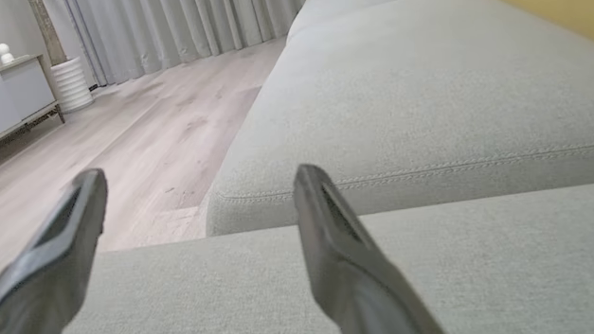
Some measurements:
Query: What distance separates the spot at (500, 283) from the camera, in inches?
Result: 11.7 in
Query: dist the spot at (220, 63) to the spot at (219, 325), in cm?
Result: 302.9 cm
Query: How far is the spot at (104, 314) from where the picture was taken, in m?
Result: 0.338 m
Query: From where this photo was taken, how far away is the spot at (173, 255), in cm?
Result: 41.5 cm
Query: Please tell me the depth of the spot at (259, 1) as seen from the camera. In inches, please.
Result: 135.3 in
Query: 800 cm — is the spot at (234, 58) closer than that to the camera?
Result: Yes
